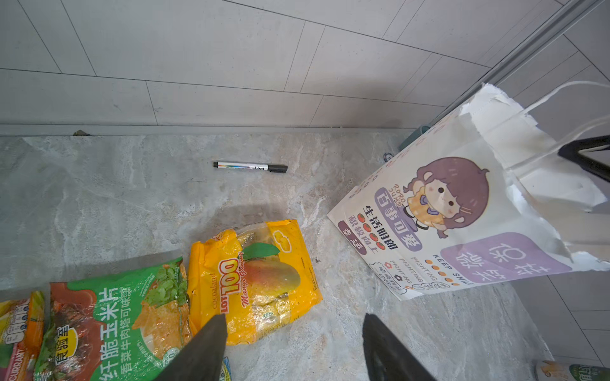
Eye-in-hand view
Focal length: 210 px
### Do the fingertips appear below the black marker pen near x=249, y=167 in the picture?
Yes.

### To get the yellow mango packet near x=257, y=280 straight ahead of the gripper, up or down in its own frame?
Shift down.

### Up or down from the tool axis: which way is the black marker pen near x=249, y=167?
Move the gripper down.

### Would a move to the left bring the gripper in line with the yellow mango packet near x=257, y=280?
yes

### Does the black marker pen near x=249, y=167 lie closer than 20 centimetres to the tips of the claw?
no

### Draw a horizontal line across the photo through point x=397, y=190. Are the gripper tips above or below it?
The gripper tips appear below point x=397, y=190 in the photo.

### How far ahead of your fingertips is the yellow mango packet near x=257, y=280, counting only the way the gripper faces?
Around 0.146 metres to go.

